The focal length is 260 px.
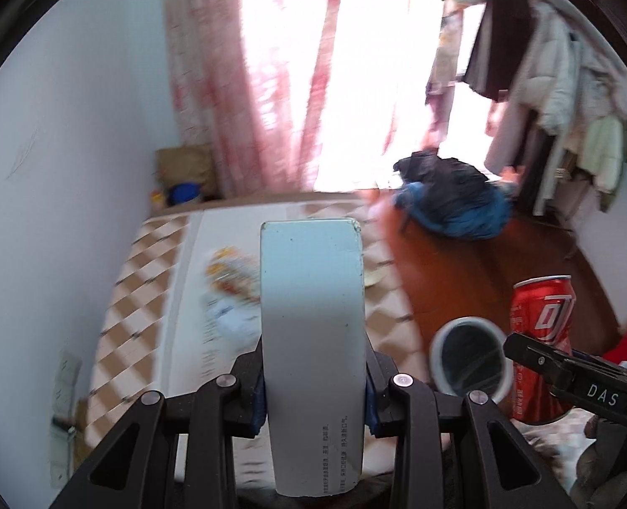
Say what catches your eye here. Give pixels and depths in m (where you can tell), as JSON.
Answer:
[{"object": "can", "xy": [540, 311]}, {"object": "bin", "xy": [470, 362], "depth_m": 0.631}, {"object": "checkered table", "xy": [143, 274], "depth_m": 0.448}, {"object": "flat white box", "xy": [311, 337], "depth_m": 0.083}]

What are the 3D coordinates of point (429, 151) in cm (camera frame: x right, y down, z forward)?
(59.2, -53.3, 114.3)

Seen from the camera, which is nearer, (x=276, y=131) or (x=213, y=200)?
(x=276, y=131)

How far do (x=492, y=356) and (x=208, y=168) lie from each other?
1.347 metres

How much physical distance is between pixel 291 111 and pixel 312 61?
0.232 meters

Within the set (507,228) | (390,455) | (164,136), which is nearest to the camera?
(390,455)

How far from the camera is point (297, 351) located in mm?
83

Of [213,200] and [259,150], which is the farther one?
[213,200]

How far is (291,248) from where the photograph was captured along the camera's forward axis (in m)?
0.086

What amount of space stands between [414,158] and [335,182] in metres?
0.445

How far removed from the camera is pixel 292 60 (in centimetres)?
75.8

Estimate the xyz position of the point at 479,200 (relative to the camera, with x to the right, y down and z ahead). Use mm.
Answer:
(779, -262, 1011)

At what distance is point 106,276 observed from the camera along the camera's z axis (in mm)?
704

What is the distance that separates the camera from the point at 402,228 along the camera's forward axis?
1136 mm

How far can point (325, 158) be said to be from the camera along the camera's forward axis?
1.133 meters

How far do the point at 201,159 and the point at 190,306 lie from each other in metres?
0.929

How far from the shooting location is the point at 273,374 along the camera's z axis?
81 millimetres

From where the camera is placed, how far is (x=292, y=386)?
80 mm
